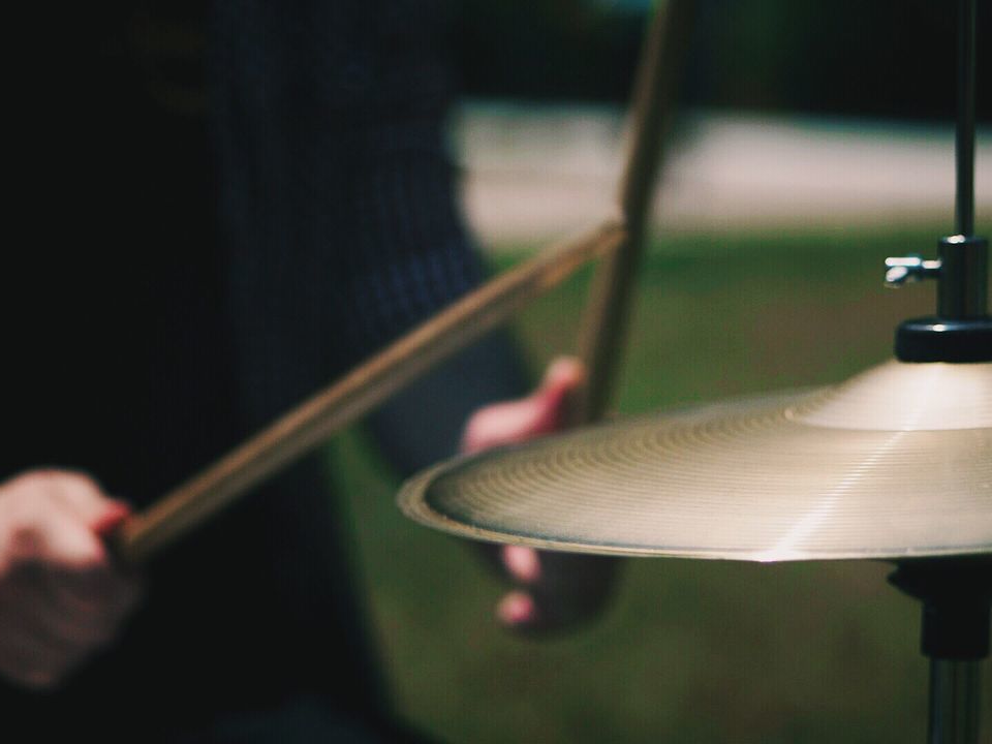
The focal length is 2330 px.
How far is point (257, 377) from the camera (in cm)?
133.7
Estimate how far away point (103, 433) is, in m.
1.362
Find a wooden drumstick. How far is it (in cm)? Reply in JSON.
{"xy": [354, 396], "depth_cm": 112.1}
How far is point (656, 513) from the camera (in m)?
0.947
